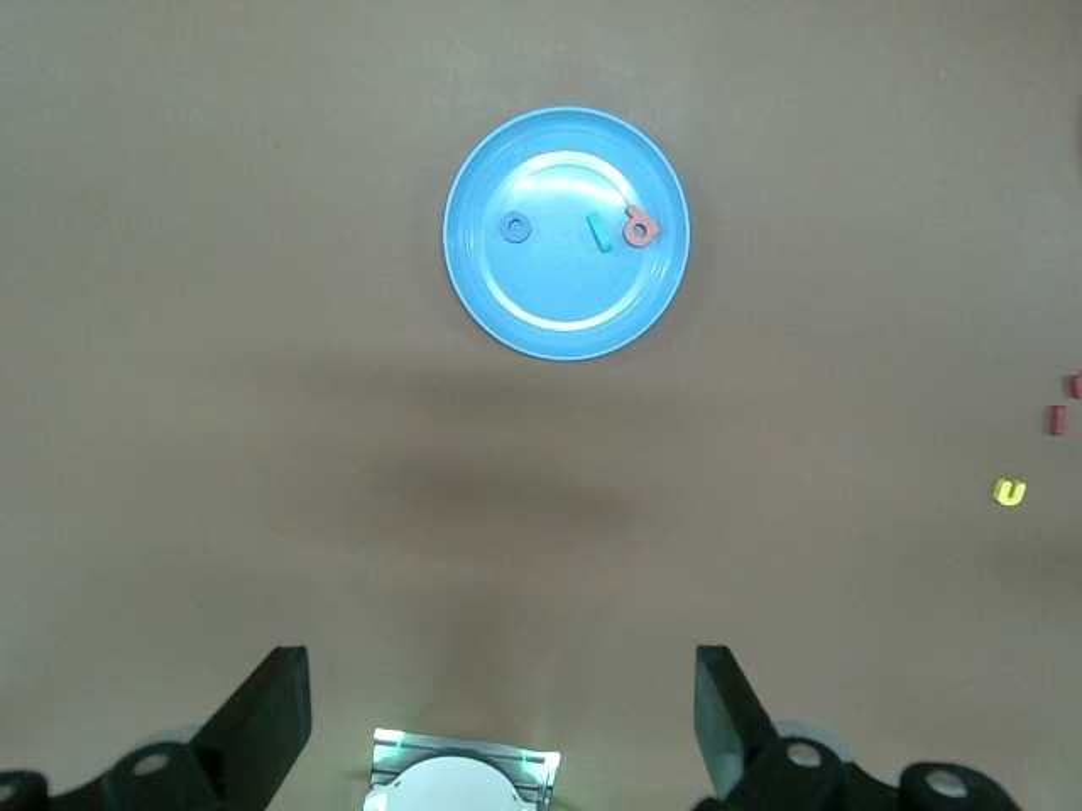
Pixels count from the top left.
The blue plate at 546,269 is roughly 7.8 inches across.
